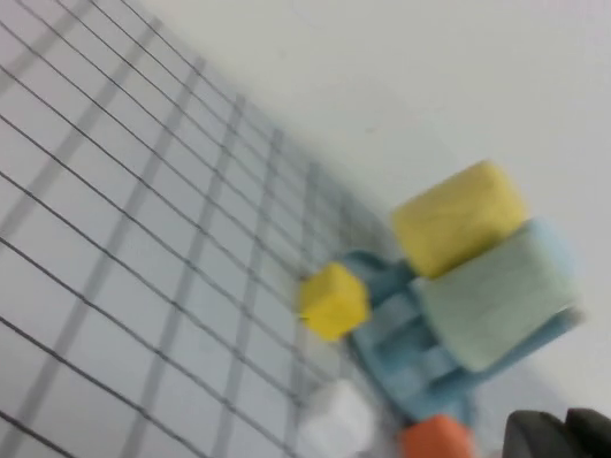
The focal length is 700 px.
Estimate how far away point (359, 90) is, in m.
0.627
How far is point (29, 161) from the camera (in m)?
0.406
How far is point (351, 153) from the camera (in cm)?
66.3
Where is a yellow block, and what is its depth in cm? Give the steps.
Location: (460, 218)
Edge pixels: (404, 250), (513, 188)
Apparent size = √((513 - 404)² + (250 - 188)²) = 125 px
Actual size ≈ 8.9 cm
Distance from the camera = focal length · actual size / apparent size = 700 · 8.9 / 125 = 49.8 cm
